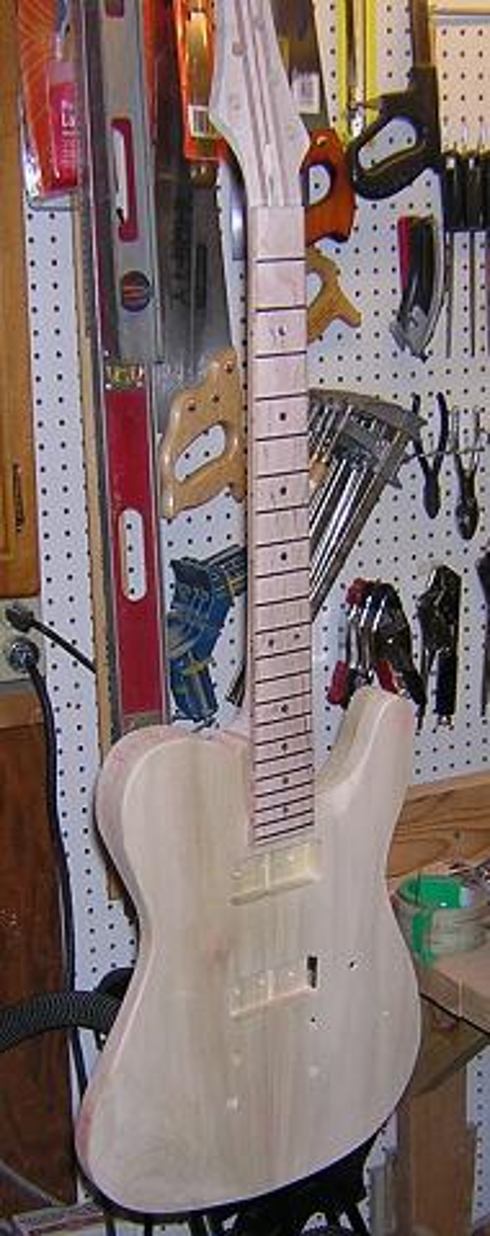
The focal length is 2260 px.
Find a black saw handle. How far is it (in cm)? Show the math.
Position in the image: (403, 158)
Endpoints: (370, 197), (434, 68)
Span in pixels = √((434 − 370)² + (197 − 68)²) = 144 px
Real span ≈ 12.7 cm
Depth = focal length × real span ÷ span in pixels = 2260 × 12.7 ÷ 144 = 199.3 cm
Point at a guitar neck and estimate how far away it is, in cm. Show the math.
Position in the image: (279, 525)
Endpoints: (274, 210), (284, 834)
Span in pixels = √((284 − 274)² + (834 − 210)²) = 624 px
Real span ≈ 46.7 cm
Depth = focal length × real span ÷ span in pixels = 2260 × 46.7 ÷ 624 = 169.1 cm
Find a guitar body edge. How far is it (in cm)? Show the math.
Position in the image: (248, 968)
Endpoints: (207, 1206), (357, 695)
Span in pixels = √((357 − 207)² + (1206 − 695)²) = 533 px
Real span ≈ 40.9 cm
Depth = focal length × real span ÷ span in pixels = 2260 × 40.9 ÷ 533 = 173.4 cm
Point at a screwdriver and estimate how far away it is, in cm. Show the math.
Position in the image: (452, 225)
Endpoints: (447, 354), (452, 150)
Span in pixels = √((452 − 447)² + (354 − 150)²) = 204 px
Real span ≈ 18.3 cm
Depth = focal length × real span ÷ span in pixels = 2260 × 18.3 ÷ 204 = 202.7 cm
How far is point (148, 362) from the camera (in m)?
1.82
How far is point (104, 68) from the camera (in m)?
1.77
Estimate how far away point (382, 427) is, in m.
2.02
